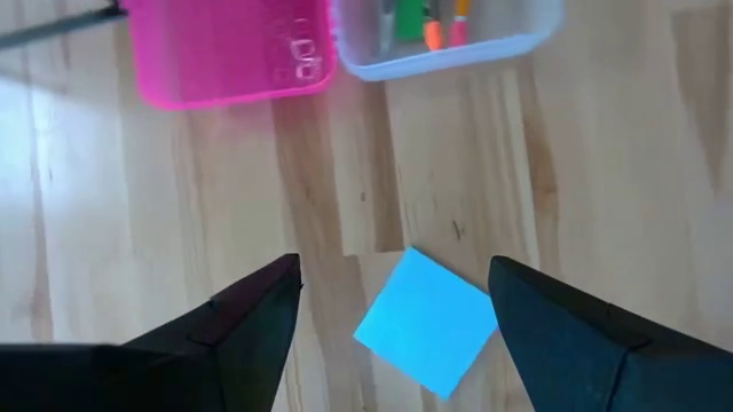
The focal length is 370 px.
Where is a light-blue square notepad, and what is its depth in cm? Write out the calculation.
Pixel: (427, 318)
Endpoints: (381, 290), (477, 354)
Apparent size = sqrt((477 - 381)**2 + (354 - 290)**2) = 115 px
Actual size ~ 7.7 cm
Distance from the camera = focal length * actual size / apparent size = 370 * 7.7 / 115 = 24.8 cm
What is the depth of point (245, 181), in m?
0.284
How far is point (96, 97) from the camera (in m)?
0.309
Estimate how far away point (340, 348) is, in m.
0.270
